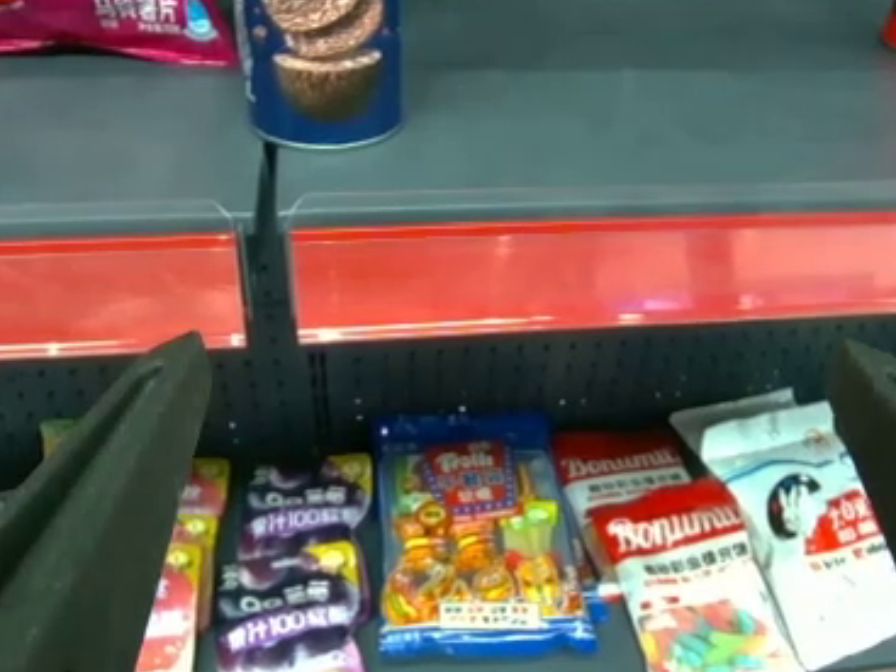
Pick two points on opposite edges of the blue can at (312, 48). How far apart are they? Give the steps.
True size ≈ 6.2 cm
Edges: (242, 48), (402, 48)
Apparent size = 402 - 242 = 160 px
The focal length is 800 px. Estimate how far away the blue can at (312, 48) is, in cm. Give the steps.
Depth = focal length × true size / apparent size = 800 × 6.2 / 160 = 31.0 cm
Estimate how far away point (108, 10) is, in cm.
36.9
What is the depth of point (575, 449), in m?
0.758
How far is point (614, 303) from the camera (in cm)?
29.5
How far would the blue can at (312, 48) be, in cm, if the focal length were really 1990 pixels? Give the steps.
Depth = focal length × true size / apparent size = 1990 × 6.2 / 160 = 77.1 cm
